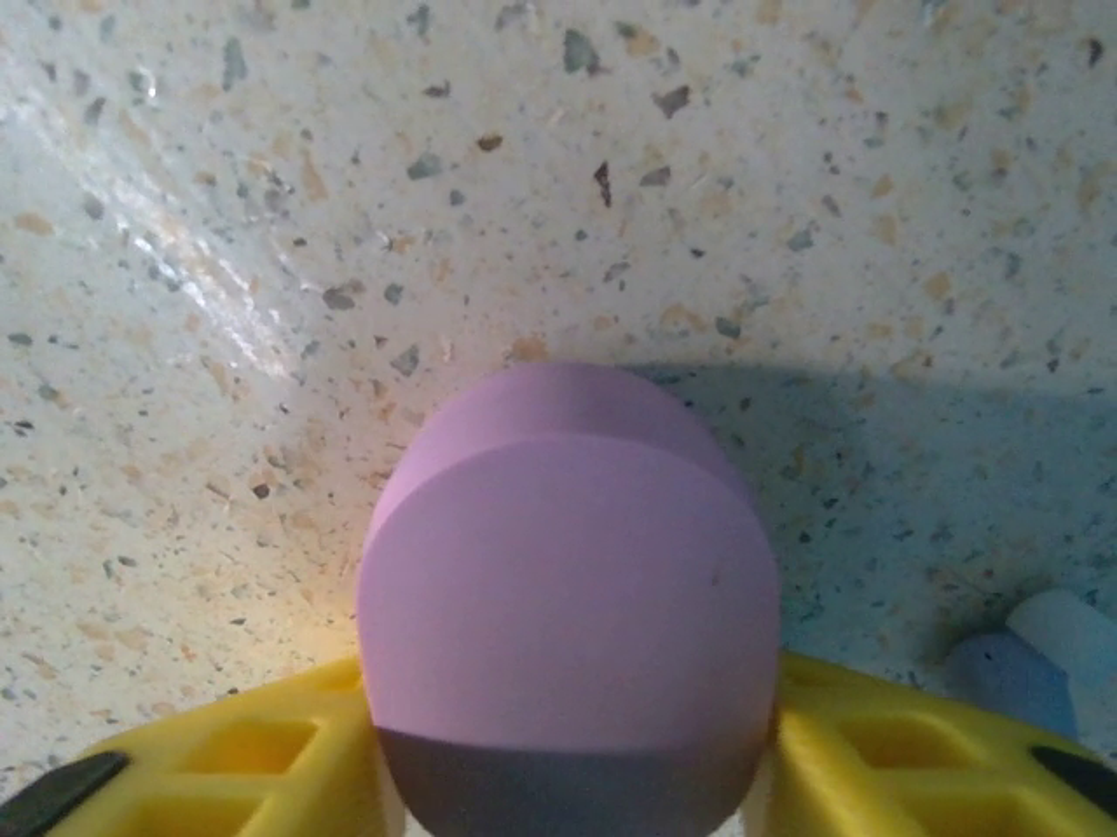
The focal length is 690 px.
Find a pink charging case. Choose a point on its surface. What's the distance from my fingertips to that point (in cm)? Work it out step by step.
Where the fingertips would meet: at (571, 679), depth: about 9.3 cm
Pink charging case: at (568, 585), depth: about 6.0 cm
Ahead = object depth - fingertip depth = 6.0 - 9.3 = -3.3 cm
Right of the fingertips: about -0.1 cm
Down from the fingertips: about -2.1 cm
Straight-line distance = sqrt(ahead^2 + right^2 + down^2) = sqrt((-3.3)^2 + (-0.1)^2 + (-2.1)^2) = 3.9 cm
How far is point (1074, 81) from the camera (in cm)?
6.6
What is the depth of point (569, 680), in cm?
6.3
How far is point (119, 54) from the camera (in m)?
0.06
